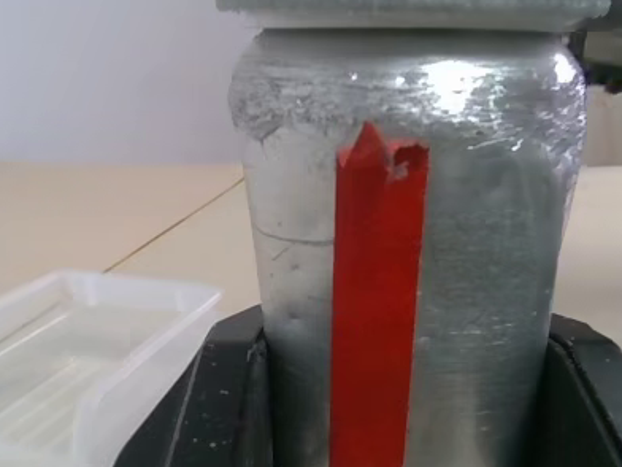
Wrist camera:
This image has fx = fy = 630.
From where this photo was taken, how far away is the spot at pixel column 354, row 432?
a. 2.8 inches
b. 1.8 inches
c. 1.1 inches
a
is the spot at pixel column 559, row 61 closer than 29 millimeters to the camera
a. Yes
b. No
b
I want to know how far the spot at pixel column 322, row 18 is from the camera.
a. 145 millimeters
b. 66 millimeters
b
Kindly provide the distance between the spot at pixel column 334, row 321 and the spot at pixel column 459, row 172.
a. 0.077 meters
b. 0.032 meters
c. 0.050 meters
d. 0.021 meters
d
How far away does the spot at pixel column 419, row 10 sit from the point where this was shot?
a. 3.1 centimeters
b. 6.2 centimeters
b
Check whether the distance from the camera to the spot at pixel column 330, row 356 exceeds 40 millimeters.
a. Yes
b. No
a
